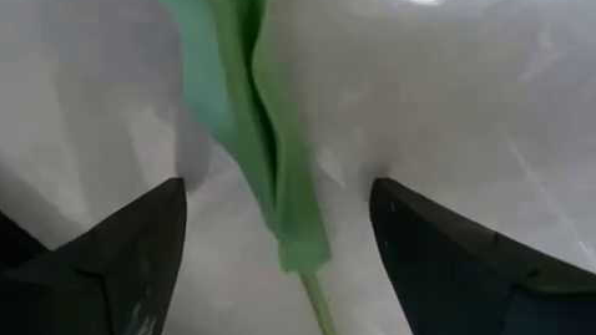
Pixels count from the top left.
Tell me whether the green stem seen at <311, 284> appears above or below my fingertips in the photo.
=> Below.
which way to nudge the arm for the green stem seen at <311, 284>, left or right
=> Right.
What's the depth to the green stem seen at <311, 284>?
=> About 0.128 m.
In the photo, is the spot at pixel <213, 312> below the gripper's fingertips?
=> Yes.
